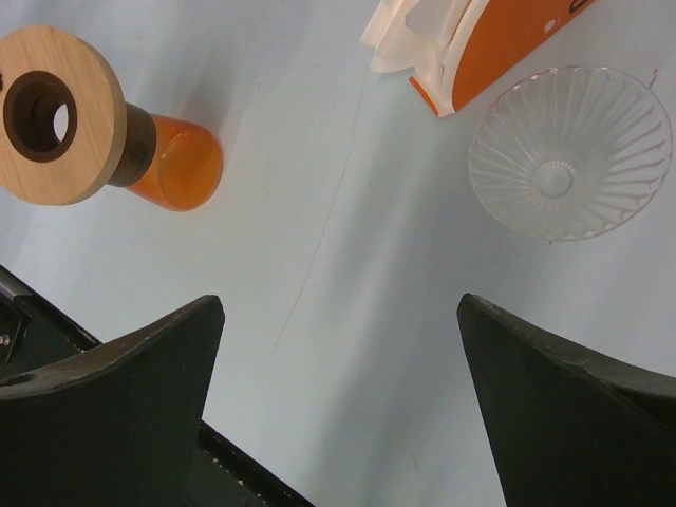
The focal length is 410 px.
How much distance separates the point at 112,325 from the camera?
0.450 metres

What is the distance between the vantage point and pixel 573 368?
80mm

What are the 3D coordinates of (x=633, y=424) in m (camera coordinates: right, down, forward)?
(0.043, 0.025, 0.060)

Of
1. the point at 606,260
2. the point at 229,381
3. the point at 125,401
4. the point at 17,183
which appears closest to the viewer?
the point at 125,401

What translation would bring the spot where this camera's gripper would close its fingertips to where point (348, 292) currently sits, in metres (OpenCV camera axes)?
(0.006, 0.013, 0.194)

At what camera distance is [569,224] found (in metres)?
0.281

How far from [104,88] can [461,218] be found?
10.42 inches

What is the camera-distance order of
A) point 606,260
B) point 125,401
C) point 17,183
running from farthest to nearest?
point 17,183
point 606,260
point 125,401

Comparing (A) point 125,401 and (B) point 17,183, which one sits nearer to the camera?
(A) point 125,401

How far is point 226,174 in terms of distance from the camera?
0.402 m

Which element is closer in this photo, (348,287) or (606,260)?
(606,260)

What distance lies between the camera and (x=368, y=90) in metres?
0.350

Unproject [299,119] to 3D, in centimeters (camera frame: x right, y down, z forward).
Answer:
(-3.9, -12.4, 37.5)

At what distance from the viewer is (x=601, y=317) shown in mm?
271

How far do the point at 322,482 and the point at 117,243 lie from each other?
1.080ft

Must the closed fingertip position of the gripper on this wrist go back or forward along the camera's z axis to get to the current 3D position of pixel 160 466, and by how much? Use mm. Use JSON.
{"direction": "back", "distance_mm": 50}

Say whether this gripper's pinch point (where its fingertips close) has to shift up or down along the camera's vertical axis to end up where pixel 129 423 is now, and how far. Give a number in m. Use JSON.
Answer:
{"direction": "down", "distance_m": 0.018}

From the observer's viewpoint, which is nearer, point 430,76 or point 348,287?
point 430,76

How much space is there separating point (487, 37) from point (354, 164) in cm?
13.8

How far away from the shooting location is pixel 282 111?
0.383 m

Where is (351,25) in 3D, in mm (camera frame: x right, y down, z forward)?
(7, -203, 362)

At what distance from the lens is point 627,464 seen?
0.063m

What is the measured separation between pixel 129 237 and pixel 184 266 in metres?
0.087

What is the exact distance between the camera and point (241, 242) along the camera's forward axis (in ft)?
1.278

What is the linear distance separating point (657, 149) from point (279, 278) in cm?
28.6

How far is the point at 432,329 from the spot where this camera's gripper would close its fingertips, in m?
0.183

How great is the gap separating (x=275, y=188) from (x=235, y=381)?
0.183 meters
